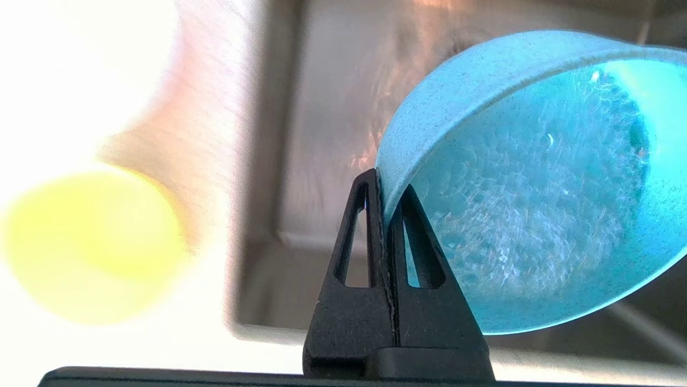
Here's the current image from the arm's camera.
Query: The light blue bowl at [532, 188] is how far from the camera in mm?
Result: 161 mm
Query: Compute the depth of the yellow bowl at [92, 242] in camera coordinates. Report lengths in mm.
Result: 278 mm
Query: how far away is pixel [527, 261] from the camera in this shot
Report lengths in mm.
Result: 157 mm
